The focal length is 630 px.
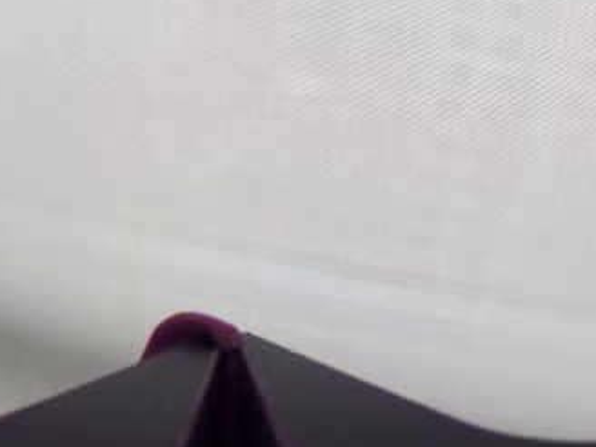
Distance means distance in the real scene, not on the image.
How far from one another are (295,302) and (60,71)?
0.194m

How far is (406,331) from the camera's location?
1.208ft

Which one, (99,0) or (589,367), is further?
(589,367)

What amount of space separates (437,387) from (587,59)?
0.708 feet

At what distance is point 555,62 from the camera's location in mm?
295

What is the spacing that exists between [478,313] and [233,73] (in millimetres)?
196

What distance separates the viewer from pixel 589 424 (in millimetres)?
376

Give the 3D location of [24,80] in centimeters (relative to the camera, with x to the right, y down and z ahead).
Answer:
(-16.2, -8.5, 34.1)

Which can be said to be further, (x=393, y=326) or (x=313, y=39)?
(x=393, y=326)

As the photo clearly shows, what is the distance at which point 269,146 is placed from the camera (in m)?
0.337

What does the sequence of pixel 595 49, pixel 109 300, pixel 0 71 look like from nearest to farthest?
pixel 595 49, pixel 0 71, pixel 109 300

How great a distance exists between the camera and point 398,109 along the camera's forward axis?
31.8 cm

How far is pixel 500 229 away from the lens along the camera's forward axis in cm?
33.5

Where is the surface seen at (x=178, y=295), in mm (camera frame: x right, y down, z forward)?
(-73, 45, 382)

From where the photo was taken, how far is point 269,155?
33.8 centimetres

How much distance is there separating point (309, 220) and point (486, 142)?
0.349ft

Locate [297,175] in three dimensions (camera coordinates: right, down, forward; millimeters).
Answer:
(0, -26, 341)

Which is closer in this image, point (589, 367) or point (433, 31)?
point (433, 31)

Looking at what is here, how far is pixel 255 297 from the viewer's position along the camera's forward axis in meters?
0.375

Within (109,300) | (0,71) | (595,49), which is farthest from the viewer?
(109,300)

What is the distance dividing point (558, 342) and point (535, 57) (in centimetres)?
17.2

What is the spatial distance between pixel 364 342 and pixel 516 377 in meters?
0.101

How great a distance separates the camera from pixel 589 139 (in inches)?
12.10
